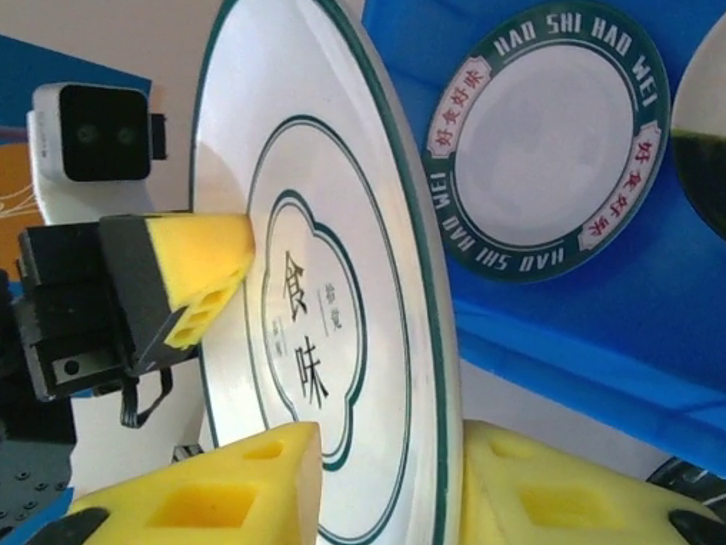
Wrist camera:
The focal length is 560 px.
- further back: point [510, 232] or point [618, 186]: Point [510, 232].
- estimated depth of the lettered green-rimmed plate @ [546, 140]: 0.34m.
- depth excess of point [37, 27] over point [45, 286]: 0.39m.
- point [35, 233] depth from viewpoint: 0.22m.
